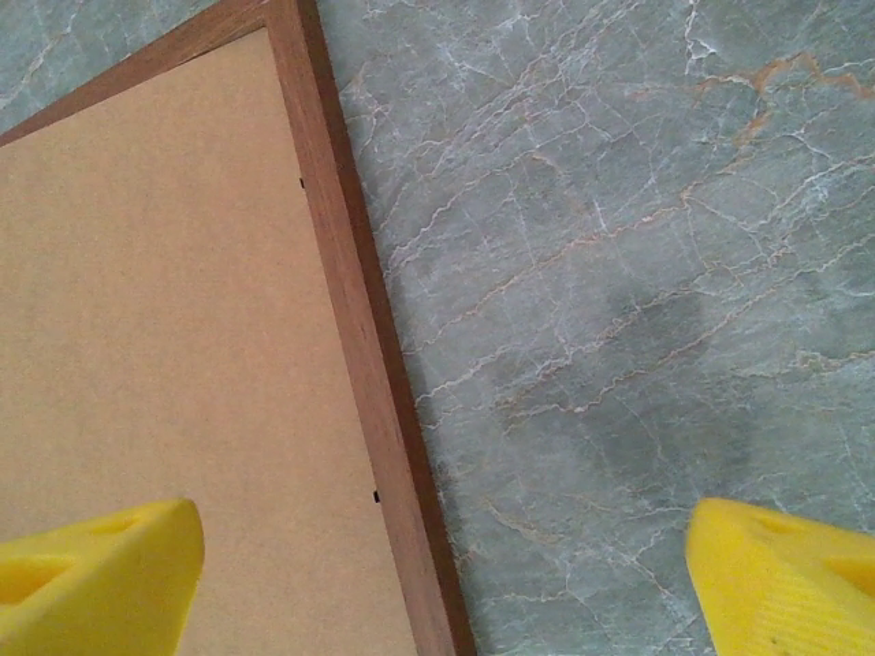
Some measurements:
Quick one: lateral offset from the jaws to the moulding at (358, 315), in mm? Digits only. Use signs: + is left. -> +31
if the hand moves 70 millimetres straight ahead, does it still fall short of the moulding at (358, 315)
(Y/N) -> Y
